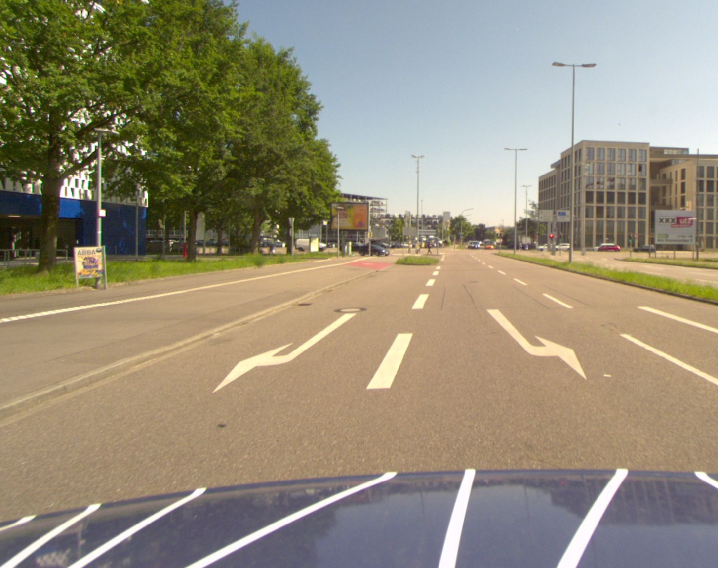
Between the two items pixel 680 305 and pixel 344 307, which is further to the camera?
pixel 344 307

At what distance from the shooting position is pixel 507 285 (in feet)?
53.9

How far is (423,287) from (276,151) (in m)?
17.3

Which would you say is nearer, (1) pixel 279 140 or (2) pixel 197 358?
(2) pixel 197 358

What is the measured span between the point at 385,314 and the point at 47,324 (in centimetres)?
635

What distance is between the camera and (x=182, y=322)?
34.3ft

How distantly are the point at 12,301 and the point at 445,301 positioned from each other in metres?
10.3

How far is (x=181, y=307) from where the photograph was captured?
12551 millimetres

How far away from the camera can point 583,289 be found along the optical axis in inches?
552

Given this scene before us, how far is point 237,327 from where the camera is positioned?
397 inches

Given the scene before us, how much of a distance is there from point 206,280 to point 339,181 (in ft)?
97.9

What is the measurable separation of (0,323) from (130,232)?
133 feet

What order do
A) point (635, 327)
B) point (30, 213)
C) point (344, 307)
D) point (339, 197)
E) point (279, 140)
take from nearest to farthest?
point (635, 327) < point (344, 307) < point (279, 140) < point (30, 213) < point (339, 197)

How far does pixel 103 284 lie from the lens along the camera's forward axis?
1525 centimetres

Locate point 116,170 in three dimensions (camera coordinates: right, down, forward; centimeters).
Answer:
(-1282, -650, 2884)

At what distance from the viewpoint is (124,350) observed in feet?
26.8

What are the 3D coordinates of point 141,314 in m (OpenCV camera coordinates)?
(-4.49, 0.59, 11.51)

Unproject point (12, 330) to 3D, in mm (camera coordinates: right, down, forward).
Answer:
(-5710, 722, 9661)

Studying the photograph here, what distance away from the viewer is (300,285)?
17856mm

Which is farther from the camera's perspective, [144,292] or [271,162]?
[271,162]

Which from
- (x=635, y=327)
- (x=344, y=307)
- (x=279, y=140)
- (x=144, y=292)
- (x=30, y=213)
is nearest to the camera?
(x=635, y=327)

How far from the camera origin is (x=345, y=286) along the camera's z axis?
61.3ft

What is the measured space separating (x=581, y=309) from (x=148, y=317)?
382 inches
